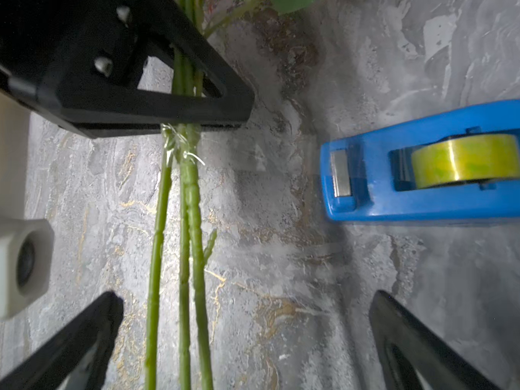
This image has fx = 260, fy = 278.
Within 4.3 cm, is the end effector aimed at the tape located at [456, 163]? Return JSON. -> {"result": false}
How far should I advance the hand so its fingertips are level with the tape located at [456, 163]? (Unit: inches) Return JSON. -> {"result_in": 1.8}
